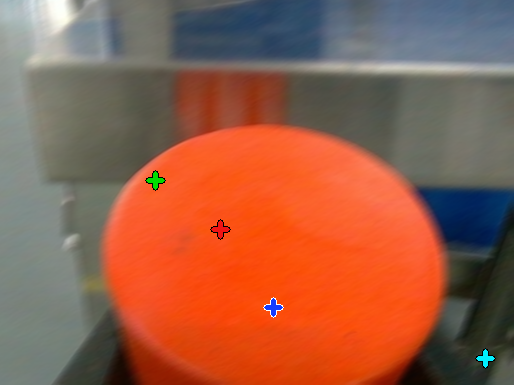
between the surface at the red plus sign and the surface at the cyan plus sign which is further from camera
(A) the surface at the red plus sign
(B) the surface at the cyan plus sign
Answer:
B
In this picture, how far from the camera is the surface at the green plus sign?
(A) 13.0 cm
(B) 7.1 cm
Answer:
B
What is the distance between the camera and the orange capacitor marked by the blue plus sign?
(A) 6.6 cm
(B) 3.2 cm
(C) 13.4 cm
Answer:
A
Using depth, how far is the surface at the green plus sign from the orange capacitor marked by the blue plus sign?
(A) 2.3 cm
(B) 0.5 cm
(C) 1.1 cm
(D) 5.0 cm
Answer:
A
